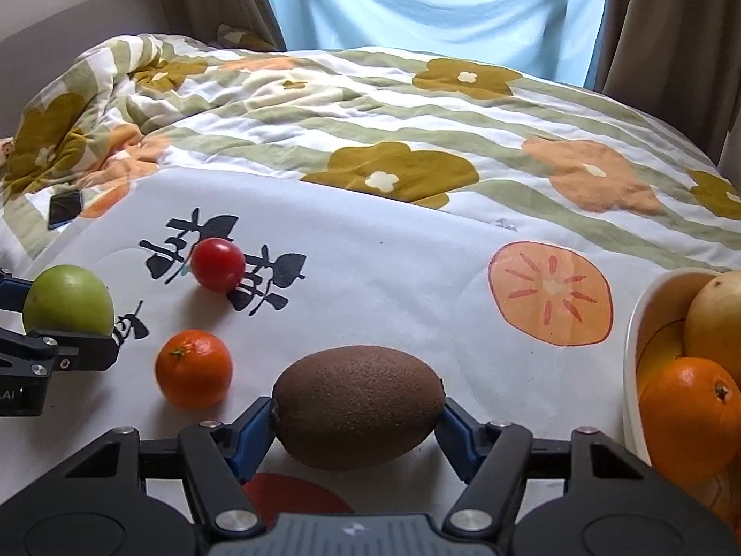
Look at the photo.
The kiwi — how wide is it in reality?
4.0 centimeters.

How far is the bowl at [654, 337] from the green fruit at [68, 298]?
31.0 centimeters.

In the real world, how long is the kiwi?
5.7 centimeters.

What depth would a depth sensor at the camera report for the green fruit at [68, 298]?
16.0 centimeters.

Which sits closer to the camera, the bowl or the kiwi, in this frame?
The kiwi.

